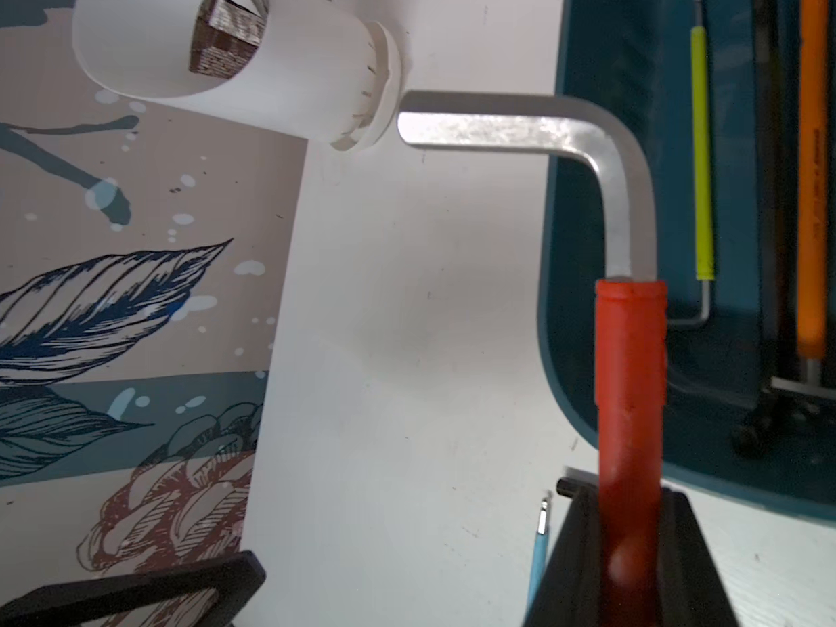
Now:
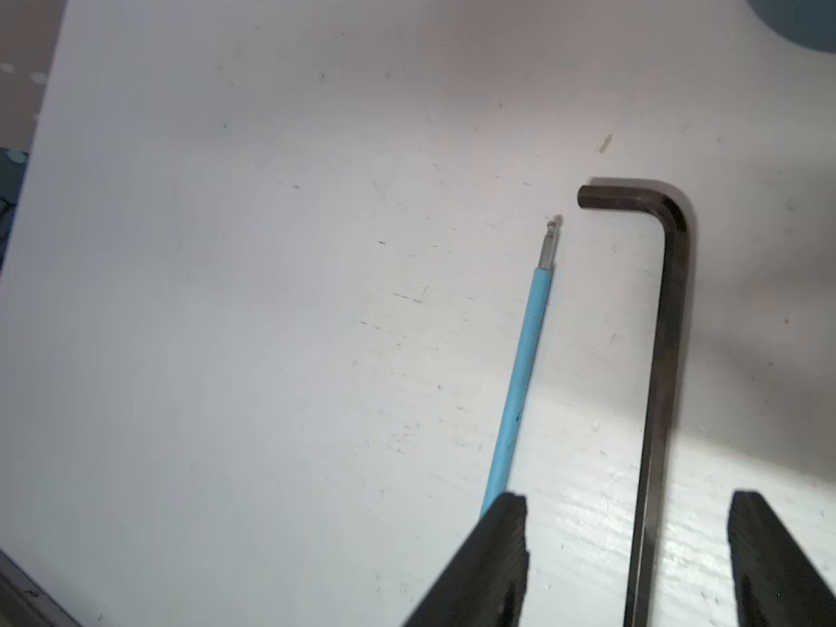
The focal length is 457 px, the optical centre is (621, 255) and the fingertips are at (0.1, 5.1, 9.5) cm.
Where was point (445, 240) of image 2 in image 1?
[487, 495]
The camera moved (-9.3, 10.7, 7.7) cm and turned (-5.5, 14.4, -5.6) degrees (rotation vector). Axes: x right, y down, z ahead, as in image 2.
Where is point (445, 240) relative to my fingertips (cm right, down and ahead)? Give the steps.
In image 1: (487, 495)
Lens distortion: small, but non-square pixels can throw off triangulation
Estimated depth ≈ 18.9 cm
Right of the camera = (x − centre x) × depth / focal length = (445 − 621) × 18.9 / 457 = -7.3 cm
Down from the camera = (y − centre y) × depth / focal length = (240 − 255) × 18.9 / 457 = -0.6 cm
Offset = (right, down, depth) − fingertips = (-7.3, -0.6, 18.9) − (0.1, 5.1, 9.5) = (-7.4, -5.7, 9.4) cm
Between the fingers? no
